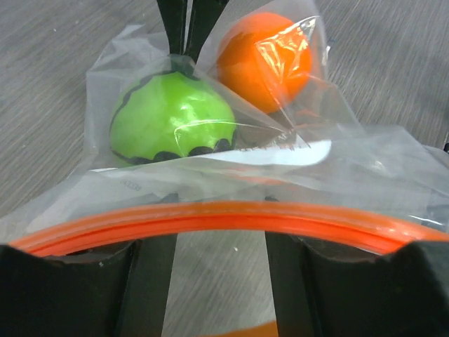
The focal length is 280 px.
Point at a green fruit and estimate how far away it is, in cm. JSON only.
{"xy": [170, 117], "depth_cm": 15.2}
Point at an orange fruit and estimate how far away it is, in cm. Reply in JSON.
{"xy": [264, 62], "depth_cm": 19.4}
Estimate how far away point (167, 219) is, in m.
0.088
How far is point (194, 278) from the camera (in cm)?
19.5
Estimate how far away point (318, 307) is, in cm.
6.6
